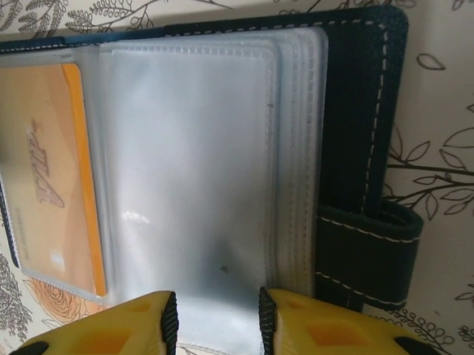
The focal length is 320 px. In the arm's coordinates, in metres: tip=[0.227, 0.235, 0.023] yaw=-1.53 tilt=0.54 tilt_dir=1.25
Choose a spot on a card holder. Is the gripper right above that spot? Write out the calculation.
Card holder: pixel (351, 109)
Where the gripper would land: (222, 300)
Gap right in the picture ≈ 0.031 m
Gap up in the picture ≈ 0.056 m
Picture right, in the arm's axes = (cos(yaw), sin(yaw)) = (cos(-1.53), sin(-1.53)) = (0.041, -0.999)
Picture up, in the arm's axes = (-sin(yaw), cos(yaw)) = (0.999, 0.041)
Move = gap right × picture right + gap up × picture up = 0.031 × (0.041, -0.999) + 0.056 × (0.999, 0.041) = (0.057, -0.029) m
Target = tip + move = (0.227, 0.235) + (0.057, -0.029) = (0.284, 0.206) m
Distance to move = √(0.057² + (-0.029)²) = 0.064 m
Lined up (within 0.02 m)? 0.064 ≥ 0.02, so no
